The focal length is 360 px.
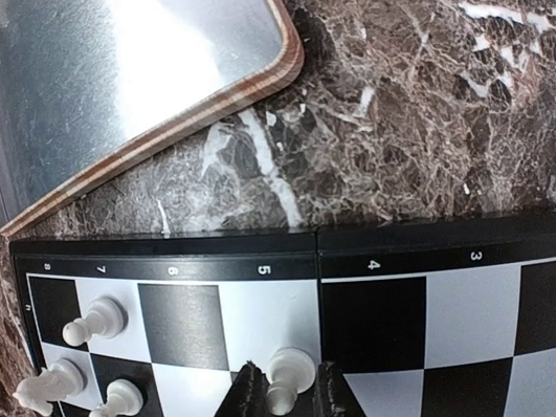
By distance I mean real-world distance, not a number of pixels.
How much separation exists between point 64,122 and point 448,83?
0.158 metres

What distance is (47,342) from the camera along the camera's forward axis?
0.133 metres

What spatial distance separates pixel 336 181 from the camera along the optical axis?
0.119 metres

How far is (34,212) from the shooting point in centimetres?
13.3

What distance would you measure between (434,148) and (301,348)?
3.09 inches

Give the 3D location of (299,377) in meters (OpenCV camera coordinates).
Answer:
(0.006, 0.052, 0.101)

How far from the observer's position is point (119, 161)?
122 mm

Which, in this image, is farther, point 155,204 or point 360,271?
point 155,204

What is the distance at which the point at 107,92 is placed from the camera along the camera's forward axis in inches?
5.22

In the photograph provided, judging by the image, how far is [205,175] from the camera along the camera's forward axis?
5.04 inches

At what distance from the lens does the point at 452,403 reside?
99mm

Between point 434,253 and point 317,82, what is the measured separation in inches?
2.67

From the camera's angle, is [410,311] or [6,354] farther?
[6,354]

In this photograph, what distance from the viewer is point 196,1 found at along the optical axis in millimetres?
122

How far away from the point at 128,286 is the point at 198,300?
0.093 feet

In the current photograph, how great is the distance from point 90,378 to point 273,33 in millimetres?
157

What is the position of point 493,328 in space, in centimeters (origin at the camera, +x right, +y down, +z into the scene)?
(6.8, 3.9, 9.5)

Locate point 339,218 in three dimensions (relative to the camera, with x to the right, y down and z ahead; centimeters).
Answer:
(2.1, 0.3, 11.9)

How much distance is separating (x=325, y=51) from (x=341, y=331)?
0.093 meters

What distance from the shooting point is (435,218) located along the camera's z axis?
11.3 cm

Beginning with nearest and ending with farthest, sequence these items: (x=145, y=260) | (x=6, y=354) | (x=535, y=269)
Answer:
(x=535, y=269)
(x=145, y=260)
(x=6, y=354)

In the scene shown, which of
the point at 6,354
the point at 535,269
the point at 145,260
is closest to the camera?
the point at 535,269

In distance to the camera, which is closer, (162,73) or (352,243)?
(352,243)
